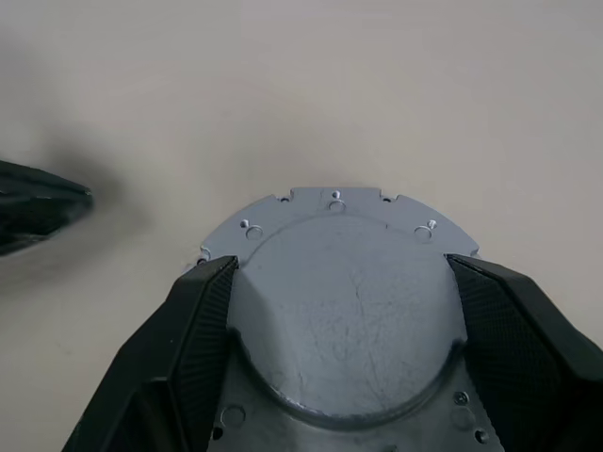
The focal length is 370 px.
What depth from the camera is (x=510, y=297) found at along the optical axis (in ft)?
0.232

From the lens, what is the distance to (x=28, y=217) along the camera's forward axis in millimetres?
113

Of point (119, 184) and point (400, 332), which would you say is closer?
point (400, 332)

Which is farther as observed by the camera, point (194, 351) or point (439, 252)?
point (439, 252)

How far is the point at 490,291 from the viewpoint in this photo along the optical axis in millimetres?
77

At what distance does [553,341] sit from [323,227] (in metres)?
0.055

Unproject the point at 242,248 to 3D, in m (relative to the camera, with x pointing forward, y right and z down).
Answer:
(0.099, -0.015, 0.005)

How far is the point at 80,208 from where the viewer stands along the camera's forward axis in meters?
0.122

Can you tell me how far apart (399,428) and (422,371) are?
13mm

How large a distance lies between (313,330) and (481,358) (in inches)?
1.42

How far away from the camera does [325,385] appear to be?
0.078 m

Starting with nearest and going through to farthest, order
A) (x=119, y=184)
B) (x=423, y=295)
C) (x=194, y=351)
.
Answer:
1. (x=194, y=351)
2. (x=423, y=295)
3. (x=119, y=184)

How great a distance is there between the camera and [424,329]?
0.280 feet

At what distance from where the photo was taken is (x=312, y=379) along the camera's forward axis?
0.079 metres

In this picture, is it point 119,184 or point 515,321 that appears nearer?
point 515,321

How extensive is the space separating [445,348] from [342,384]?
25 millimetres

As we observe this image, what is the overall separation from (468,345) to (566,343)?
25 millimetres

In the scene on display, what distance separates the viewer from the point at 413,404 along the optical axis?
7.7cm

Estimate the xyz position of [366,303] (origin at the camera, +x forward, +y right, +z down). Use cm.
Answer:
(8.9, 1.6, 1.8)

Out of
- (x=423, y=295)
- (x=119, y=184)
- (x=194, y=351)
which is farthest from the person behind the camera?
(x=119, y=184)

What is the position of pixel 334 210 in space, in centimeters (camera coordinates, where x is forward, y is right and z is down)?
(10.5, 1.0, -0.5)

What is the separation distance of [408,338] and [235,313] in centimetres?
4.0

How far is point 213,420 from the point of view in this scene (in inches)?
2.95
